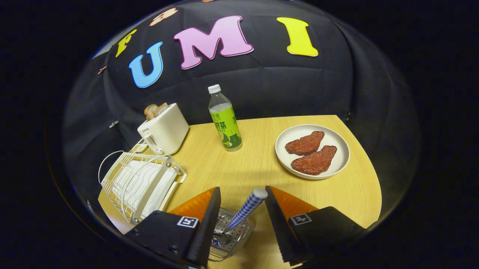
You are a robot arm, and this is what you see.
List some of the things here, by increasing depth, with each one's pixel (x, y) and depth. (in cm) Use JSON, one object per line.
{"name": "blue checkered handle utensil", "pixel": [258, 195], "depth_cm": 8.0}
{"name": "white plate", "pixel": [341, 159], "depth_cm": 22.5}
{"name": "brown steak", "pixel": [317, 163], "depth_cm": 23.3}
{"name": "green tea bottle", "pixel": [220, 109], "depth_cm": 28.1}
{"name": "brown steak", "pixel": [306, 145], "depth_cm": 28.8}
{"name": "white toaster", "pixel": [164, 133], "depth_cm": 35.8}
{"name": "bread slice", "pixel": [148, 112], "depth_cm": 36.2}

